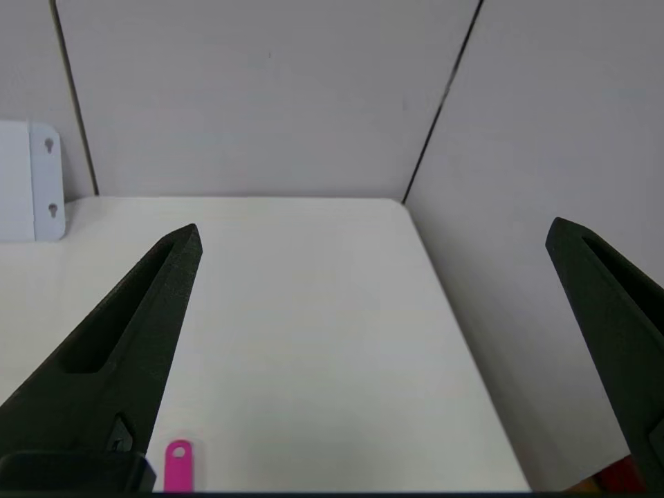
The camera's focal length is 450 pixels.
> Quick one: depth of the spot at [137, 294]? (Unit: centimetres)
About 9.9 cm.
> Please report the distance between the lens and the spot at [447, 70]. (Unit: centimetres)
It's 51.2 cm away.
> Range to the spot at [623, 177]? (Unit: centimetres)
The camera is 36.7 cm from the spot at [623, 177].
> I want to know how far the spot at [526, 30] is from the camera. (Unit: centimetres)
Around 42.4 cm.
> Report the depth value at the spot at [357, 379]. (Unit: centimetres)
Roughly 43.2 cm.
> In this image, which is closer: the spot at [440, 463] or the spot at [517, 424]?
The spot at [440, 463] is closer.
